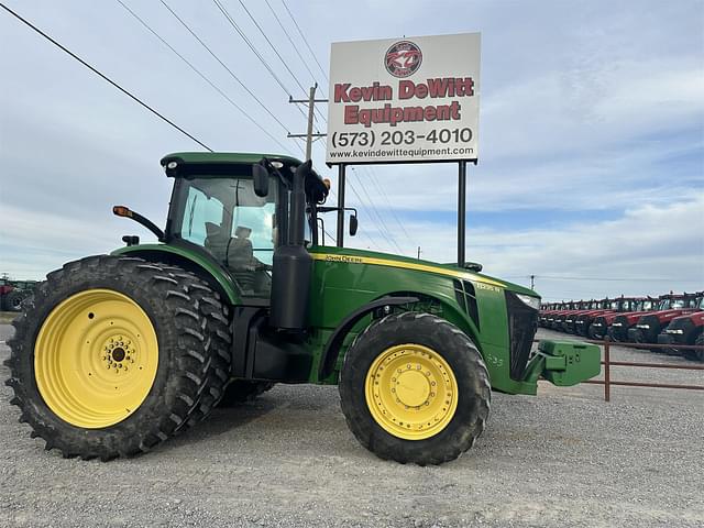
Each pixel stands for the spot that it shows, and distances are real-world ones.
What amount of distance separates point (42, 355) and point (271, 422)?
211cm

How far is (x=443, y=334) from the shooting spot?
372 cm

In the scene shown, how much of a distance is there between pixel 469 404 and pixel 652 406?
15.2ft

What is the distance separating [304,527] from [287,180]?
2857 millimetres

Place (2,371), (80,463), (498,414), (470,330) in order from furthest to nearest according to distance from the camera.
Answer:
(2,371) > (498,414) > (470,330) > (80,463)

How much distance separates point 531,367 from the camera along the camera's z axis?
4449mm

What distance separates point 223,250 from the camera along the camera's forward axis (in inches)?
177

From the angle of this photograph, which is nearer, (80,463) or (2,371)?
(80,463)

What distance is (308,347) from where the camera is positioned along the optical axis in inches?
172

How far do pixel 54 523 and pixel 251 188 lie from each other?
2867 mm

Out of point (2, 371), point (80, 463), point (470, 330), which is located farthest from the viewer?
point (2, 371)

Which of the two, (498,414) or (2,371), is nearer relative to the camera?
(498,414)

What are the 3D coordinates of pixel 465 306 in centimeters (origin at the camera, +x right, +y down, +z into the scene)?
(97, 36, 428)

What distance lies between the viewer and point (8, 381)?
3900mm

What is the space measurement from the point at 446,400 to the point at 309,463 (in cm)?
112

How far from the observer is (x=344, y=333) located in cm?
420

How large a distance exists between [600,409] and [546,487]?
138 inches

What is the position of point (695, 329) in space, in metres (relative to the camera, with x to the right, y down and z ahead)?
(9.35, 1.78, 13.65)

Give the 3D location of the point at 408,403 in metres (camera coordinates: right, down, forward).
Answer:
(0.43, 1.05, 3.78)

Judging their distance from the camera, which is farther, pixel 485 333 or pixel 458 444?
pixel 485 333

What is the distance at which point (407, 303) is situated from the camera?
161 inches

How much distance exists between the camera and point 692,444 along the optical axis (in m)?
4.74

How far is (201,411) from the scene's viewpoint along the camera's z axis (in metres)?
3.99
